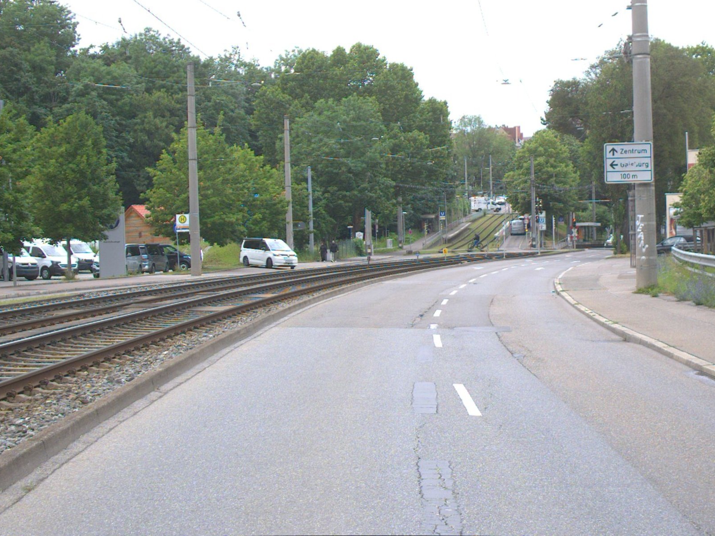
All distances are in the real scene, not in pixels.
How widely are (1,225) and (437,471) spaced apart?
51.5 meters

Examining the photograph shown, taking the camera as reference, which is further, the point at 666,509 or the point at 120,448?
the point at 120,448

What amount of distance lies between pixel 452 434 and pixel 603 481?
2.26m

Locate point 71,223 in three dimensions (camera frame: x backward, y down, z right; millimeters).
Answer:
(-72969, -2128, -13619)

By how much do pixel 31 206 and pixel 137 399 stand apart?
4816cm

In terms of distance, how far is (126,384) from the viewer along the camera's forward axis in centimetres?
1559

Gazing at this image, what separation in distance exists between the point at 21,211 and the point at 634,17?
29020mm

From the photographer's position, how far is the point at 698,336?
77.3 ft

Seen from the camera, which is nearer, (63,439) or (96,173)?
(63,439)

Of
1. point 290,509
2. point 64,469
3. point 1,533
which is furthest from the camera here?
point 64,469

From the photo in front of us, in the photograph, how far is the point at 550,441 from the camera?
11794 mm

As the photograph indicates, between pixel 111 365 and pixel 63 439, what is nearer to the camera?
pixel 63 439

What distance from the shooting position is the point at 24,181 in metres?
62.0

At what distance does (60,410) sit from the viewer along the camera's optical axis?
43.7ft

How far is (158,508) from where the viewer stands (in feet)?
28.7

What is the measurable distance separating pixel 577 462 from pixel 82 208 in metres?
62.8

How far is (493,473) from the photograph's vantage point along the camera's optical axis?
10.1 m

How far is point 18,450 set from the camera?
10271 millimetres

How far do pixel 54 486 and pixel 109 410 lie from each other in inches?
128

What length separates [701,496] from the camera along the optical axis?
9271 mm

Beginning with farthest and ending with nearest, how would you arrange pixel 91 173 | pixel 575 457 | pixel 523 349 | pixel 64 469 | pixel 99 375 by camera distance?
pixel 91 173 → pixel 523 349 → pixel 99 375 → pixel 575 457 → pixel 64 469

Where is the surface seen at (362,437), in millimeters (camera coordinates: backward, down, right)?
(-11791, 1300, 37)

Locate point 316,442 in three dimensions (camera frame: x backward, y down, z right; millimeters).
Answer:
(-11555, 1307, -313)
